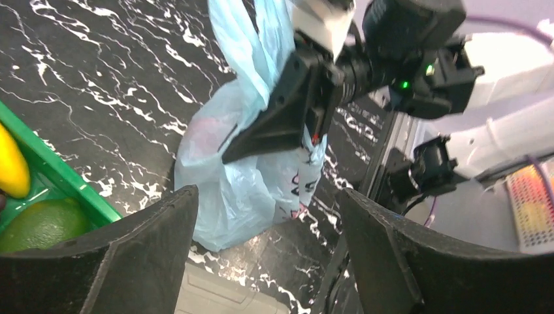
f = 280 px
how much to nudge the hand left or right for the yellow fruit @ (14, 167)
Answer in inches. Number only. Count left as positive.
9.9

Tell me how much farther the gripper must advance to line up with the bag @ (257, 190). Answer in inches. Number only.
3.3

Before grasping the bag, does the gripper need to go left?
Yep.

